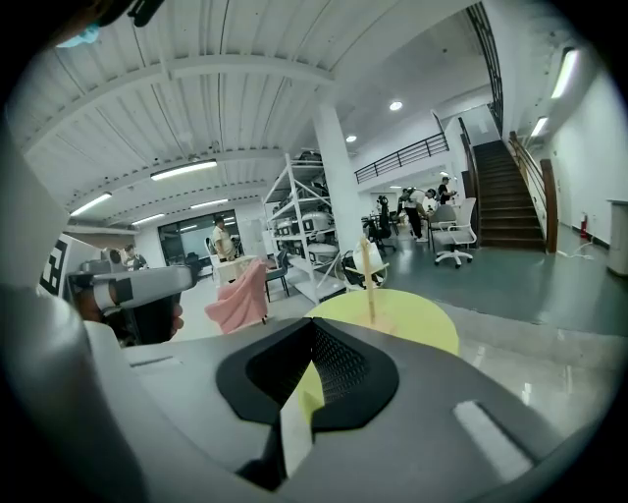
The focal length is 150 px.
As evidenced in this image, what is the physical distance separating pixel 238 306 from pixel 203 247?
477.3cm

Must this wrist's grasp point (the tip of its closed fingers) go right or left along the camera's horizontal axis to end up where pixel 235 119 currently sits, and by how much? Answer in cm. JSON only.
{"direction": "left", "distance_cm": 111.3}

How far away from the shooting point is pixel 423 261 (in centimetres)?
190.8

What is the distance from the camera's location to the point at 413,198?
9.581 feet

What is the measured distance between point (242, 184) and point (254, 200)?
1.065 meters

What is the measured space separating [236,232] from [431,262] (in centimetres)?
567.8

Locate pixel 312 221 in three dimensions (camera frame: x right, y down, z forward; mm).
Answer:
(-25, -276, 1755)

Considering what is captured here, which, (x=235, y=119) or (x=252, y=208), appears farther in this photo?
(x=252, y=208)

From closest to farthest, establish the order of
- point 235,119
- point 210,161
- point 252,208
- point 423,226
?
point 235,119
point 210,161
point 423,226
point 252,208

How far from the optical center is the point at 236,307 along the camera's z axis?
1266 millimetres

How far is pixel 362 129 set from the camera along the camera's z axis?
5.518 meters

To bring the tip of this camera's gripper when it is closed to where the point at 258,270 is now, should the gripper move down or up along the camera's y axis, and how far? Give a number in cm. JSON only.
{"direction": "down", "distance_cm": 19.9}

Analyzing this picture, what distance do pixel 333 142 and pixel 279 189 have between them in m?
1.144

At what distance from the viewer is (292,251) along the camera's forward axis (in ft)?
8.825

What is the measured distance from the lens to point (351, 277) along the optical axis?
1416 mm

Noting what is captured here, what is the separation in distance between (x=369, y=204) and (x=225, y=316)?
27.369 feet

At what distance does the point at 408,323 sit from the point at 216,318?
1.562m

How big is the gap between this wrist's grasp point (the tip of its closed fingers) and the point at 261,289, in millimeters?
1537

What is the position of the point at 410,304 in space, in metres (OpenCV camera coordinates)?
(0.403, 0.250, 0.534)

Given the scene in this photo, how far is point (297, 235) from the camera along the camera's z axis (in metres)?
1.919

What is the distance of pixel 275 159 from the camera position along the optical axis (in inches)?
110.41

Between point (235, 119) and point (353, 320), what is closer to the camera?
point (353, 320)

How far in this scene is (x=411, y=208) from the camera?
2983mm

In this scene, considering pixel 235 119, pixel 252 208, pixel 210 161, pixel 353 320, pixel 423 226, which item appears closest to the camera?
pixel 353 320

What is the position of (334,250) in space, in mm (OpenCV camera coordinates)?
(250, 70, 1879)

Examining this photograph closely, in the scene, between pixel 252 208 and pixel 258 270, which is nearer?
pixel 258 270

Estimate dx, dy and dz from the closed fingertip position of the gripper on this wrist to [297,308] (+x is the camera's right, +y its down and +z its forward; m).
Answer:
(-0.226, 0.837, 1.833)
